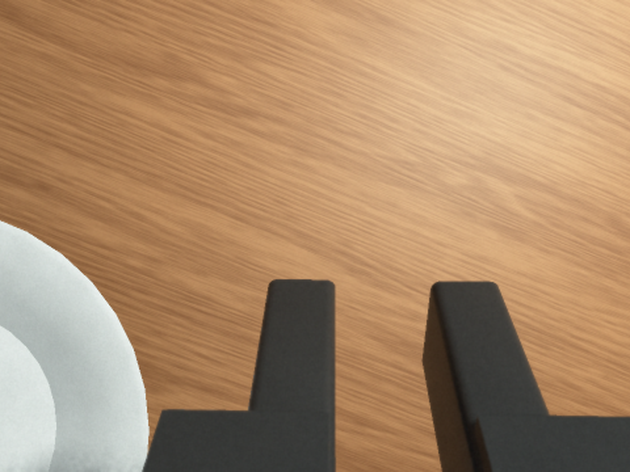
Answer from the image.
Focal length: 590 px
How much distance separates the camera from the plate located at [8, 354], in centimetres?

21.8 centimeters

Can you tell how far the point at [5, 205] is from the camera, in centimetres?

22.6 centimeters

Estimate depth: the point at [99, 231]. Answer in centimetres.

22.9 centimeters

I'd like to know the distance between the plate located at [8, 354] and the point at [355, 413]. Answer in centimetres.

13.3 centimeters

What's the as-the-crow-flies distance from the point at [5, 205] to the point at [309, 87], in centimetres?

12.8 centimeters

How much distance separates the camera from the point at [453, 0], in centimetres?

25.4 centimeters

